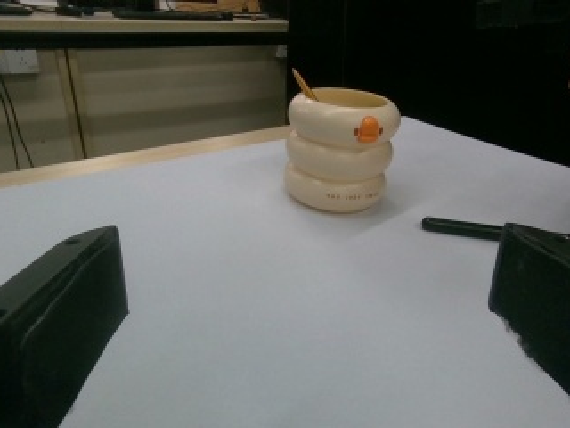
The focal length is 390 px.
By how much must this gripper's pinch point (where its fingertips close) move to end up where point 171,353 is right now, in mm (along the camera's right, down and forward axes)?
(-68, 71, 99)

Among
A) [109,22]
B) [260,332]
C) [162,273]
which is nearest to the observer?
[260,332]

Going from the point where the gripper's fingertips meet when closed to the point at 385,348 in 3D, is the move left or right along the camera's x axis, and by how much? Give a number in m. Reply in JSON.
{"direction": "right", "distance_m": 0.054}

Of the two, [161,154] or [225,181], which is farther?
[161,154]

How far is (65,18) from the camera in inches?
48.73

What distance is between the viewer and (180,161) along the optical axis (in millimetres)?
453

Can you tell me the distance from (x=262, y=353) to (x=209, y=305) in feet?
0.17

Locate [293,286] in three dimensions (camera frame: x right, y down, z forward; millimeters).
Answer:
(5, 51, 273)

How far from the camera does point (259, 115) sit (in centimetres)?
190.0

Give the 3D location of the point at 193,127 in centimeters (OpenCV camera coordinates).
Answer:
(-40.9, -38.4, 170.4)

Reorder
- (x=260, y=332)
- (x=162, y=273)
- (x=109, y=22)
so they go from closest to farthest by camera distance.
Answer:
(x=260, y=332) < (x=162, y=273) < (x=109, y=22)

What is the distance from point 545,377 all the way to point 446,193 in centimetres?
23.7

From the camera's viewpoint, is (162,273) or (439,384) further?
(162,273)

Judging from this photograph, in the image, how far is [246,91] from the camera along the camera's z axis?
1802 mm

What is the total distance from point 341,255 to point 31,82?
53.50 inches

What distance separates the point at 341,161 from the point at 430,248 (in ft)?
0.34

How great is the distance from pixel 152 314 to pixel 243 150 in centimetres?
30.1

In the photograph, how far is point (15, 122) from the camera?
123.9 centimetres

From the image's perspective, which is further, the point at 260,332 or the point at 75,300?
the point at 260,332

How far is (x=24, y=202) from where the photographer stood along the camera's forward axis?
34.2cm

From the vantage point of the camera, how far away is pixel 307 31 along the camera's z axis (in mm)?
1405

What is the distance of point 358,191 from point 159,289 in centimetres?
19.5

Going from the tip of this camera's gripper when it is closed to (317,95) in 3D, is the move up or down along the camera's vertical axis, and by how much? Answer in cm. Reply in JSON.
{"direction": "up", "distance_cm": 12.5}

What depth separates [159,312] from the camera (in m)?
0.24

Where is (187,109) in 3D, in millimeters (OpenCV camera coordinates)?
(-421, -451, 1653)

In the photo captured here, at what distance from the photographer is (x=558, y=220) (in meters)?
0.39

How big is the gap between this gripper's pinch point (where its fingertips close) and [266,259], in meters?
0.19
